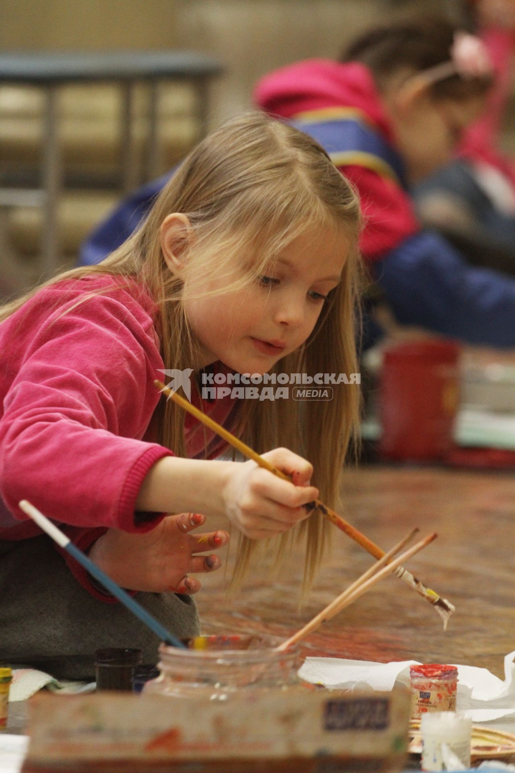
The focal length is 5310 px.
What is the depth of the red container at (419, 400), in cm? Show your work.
Endpoints: (419, 339), (419, 461)
Actual size: about 17.4 cm
Size in the image = 461 - 339 = 122 px
Distance = focal length * actual size / size in the image = 5310 * 17.4 / 122 = 757.3 cm
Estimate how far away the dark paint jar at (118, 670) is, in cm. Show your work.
Endpoints: (95, 660), (141, 660)
Actual size: about 3.5 cm
Size in the image = 141 - 95 = 46 px
Distance = focal length * actual size / size in the image = 5310 * 3.5 / 46 = 404.0 cm
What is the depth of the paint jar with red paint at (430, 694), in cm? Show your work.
Endpoints: (419, 664), (419, 718)
Actual size: about 4.1 cm
Size in the image = 718 - 664 = 54 px
Distance = focal length * actual size / size in the image = 5310 * 4.1 / 54 = 403.2 cm
